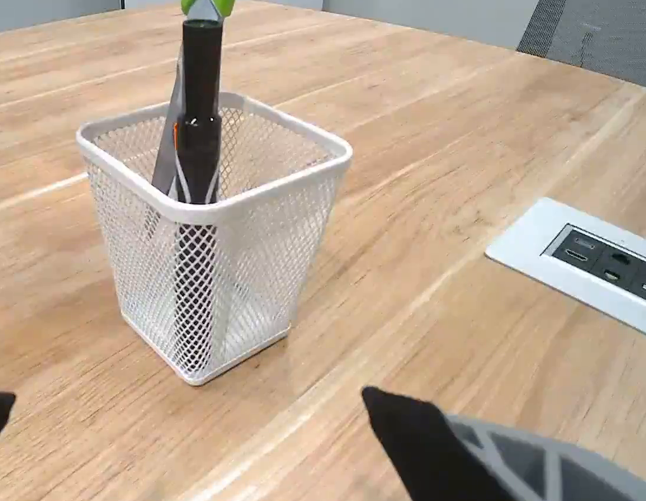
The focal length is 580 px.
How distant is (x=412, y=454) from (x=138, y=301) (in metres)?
0.203

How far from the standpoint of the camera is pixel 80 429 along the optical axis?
239 mm

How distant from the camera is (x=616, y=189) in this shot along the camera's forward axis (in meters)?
0.526

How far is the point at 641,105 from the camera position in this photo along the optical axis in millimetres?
757

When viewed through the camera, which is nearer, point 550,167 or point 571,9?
point 550,167

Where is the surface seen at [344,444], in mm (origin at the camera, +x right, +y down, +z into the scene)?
(12, 86, 260)

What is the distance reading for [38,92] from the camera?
0.576 m

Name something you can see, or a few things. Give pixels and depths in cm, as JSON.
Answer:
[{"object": "pen holder", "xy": [213, 267], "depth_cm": 22.2}]

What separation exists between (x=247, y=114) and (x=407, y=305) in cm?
14.6

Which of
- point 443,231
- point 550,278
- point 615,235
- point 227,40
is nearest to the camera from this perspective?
point 550,278

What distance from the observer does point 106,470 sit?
8.87 inches

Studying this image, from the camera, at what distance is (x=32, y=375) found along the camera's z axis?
259mm

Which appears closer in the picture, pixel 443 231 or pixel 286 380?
pixel 286 380

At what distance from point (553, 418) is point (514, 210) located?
20.9 cm

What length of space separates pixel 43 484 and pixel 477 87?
0.664 meters

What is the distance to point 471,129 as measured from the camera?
1.982ft

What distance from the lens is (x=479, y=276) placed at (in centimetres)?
38.5

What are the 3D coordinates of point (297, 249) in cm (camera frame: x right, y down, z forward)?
(-1.0, -0.1, 26.3)
